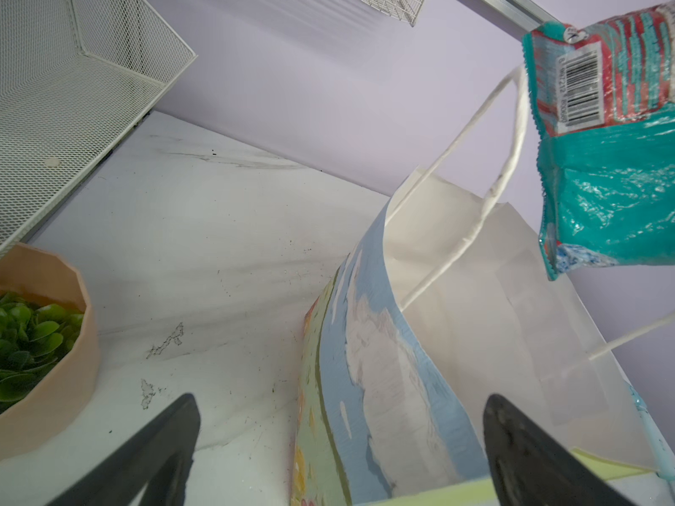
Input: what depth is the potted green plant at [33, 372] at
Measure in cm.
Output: Roughly 19.6 cm.
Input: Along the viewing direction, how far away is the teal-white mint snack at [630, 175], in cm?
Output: Roughly 12.3 cm.
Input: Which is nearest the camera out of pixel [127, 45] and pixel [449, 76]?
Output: Pixel [127, 45].
